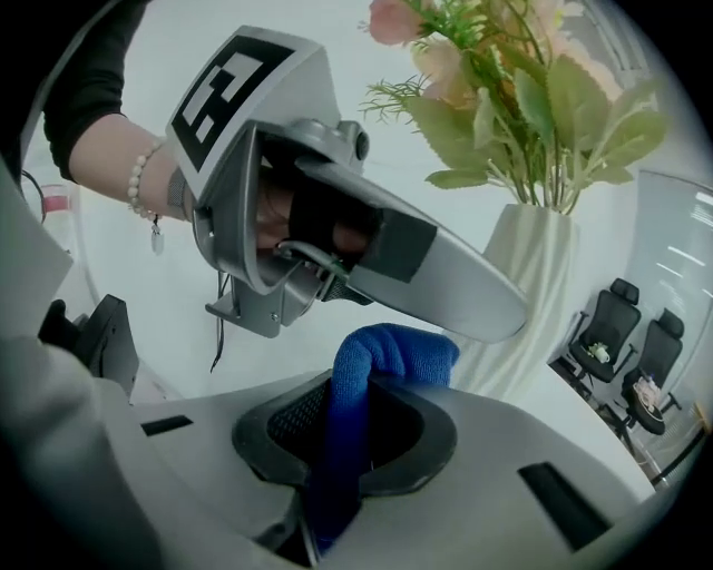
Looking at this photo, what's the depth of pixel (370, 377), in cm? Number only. 6.3
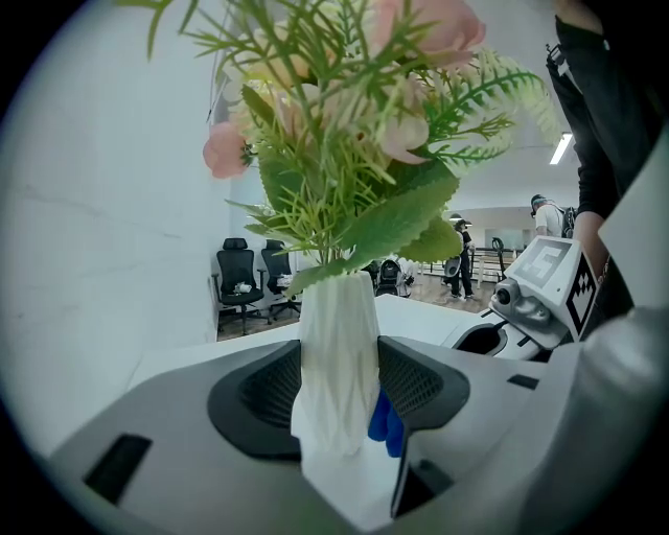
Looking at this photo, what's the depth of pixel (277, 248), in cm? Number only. 231.4
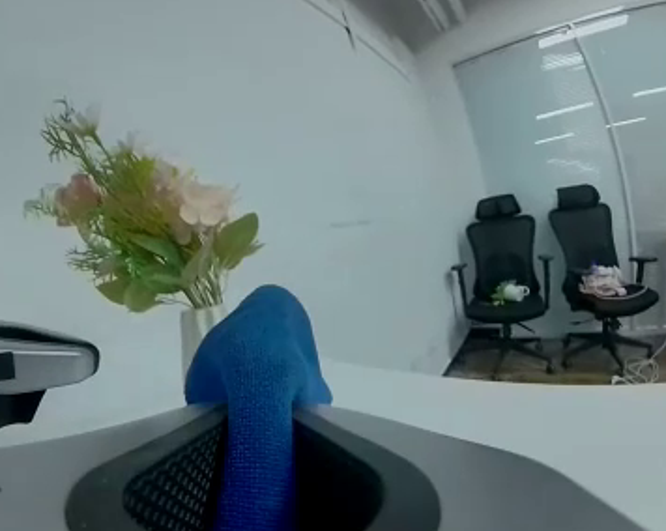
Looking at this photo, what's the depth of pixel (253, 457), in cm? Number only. 7.2
